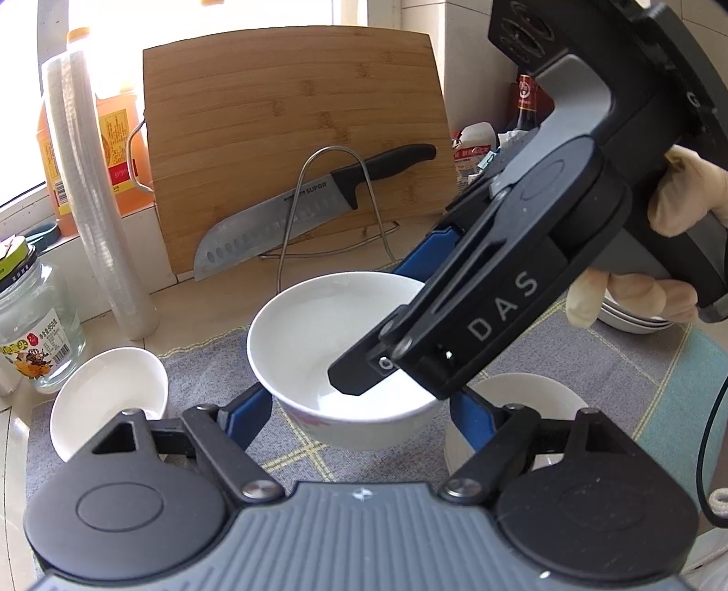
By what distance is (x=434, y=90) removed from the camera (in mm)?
386

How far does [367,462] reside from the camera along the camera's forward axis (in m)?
0.219

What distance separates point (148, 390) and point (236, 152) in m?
0.239

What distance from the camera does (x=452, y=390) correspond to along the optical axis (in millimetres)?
87

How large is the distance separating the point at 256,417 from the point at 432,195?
1.187 feet

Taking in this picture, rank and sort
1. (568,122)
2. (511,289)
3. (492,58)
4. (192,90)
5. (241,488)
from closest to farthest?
1. (241,488)
2. (511,289)
3. (568,122)
4. (192,90)
5. (492,58)

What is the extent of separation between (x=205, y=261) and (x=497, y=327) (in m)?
0.309

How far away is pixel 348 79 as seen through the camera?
340 mm

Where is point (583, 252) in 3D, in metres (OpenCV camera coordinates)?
(0.054, -0.011, 0.072)

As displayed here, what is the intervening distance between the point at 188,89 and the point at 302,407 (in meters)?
0.334

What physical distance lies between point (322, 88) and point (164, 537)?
0.398m

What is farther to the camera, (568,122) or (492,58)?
(492,58)

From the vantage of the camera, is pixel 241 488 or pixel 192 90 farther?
pixel 192 90

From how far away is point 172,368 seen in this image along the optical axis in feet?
0.908

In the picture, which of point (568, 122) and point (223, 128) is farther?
point (223, 128)

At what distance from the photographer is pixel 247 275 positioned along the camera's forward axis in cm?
40.5

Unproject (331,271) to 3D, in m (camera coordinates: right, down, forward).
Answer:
(-0.039, -0.028, 0.406)

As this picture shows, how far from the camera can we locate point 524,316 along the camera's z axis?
7.8 cm

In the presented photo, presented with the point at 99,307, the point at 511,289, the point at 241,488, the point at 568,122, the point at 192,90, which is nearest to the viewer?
the point at 241,488

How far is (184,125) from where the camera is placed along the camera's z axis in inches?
11.08

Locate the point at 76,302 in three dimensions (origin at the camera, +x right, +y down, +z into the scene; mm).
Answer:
(-358, 6, 319)

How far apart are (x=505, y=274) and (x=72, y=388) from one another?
0.997 ft

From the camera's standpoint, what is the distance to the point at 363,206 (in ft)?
1.238
